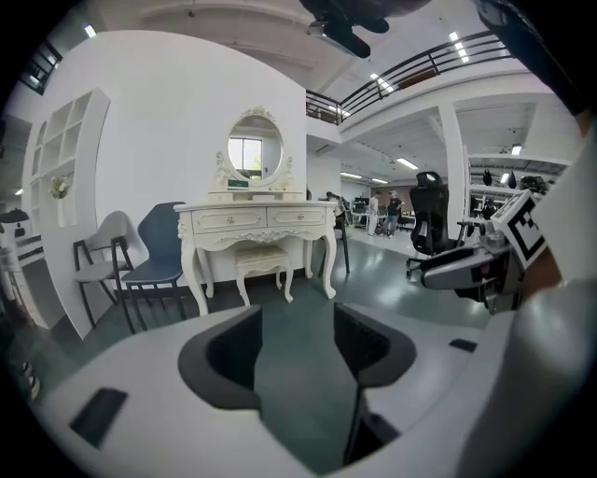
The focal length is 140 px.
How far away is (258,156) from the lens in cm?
103.7

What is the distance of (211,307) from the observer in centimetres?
92.2

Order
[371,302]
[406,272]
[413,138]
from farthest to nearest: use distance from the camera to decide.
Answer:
[413,138], [406,272], [371,302]

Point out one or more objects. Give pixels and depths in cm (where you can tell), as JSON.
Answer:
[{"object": "white tabletop", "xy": [251, 204], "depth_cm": 72.1}, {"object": "stool", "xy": [263, 262], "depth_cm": 88.9}, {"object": "blue chair", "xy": [156, 245]}, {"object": "oval mirror", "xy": [256, 149]}]

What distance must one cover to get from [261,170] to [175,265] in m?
0.935

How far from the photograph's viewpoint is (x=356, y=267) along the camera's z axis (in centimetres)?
169.7

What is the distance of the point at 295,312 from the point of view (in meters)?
0.946

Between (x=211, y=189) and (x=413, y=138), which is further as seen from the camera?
(x=413, y=138)

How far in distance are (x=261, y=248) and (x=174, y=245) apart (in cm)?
65.6

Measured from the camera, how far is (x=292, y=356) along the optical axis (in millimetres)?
613

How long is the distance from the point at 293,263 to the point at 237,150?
113.1 centimetres

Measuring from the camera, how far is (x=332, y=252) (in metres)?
1.016

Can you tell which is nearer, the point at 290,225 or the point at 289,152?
the point at 290,225

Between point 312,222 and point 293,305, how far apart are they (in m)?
0.642

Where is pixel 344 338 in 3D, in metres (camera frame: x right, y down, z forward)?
(0.030, 0.063, 0.076)

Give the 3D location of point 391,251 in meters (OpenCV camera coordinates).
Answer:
(1.767, 0.242, 2.381)

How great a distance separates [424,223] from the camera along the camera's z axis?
47.61 inches

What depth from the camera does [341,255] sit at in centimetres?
216.4
